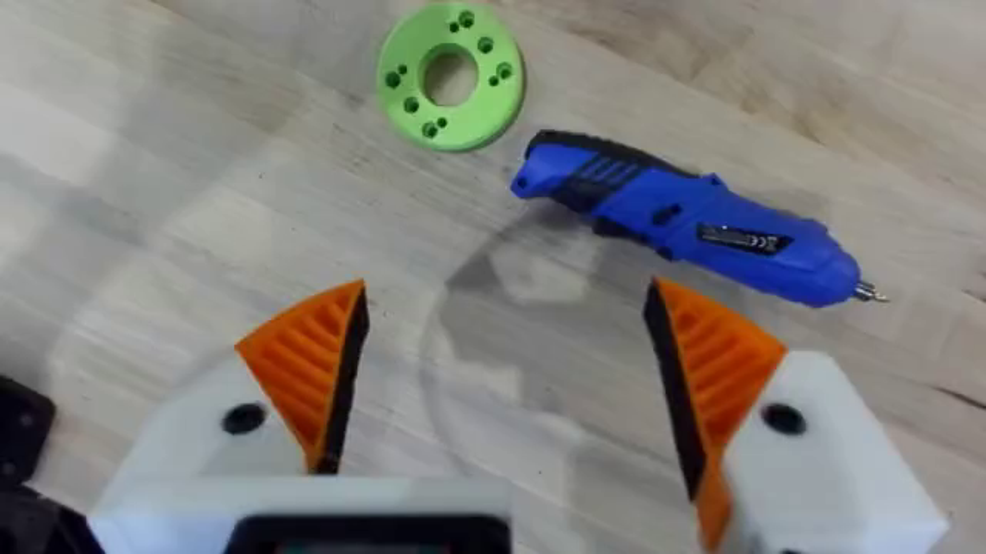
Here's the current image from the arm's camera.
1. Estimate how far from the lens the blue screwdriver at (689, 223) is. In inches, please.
Somewhere near 12.3 inches.
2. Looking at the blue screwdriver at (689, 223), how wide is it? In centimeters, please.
Around 5.1 centimeters, I'd say.
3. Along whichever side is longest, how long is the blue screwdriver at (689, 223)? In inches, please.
I'd guess 7.8 inches.
